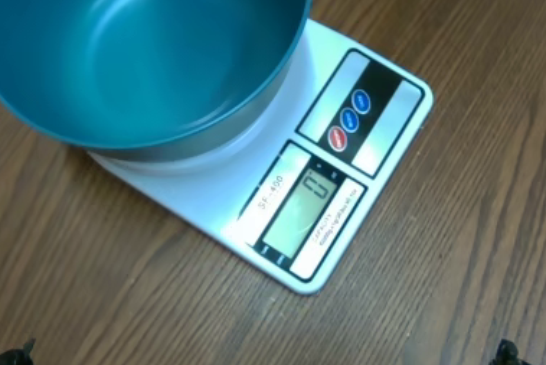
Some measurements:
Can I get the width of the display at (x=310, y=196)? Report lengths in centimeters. 2.1 centimeters
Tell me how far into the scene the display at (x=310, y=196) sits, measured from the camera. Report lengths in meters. 0.276 meters
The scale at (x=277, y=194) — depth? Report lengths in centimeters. 27.7 centimeters
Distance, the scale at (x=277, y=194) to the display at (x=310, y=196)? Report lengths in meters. 0.020 meters
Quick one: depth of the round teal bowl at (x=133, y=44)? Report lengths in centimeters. 29.0 centimeters
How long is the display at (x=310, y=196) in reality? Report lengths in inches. 2.1 inches
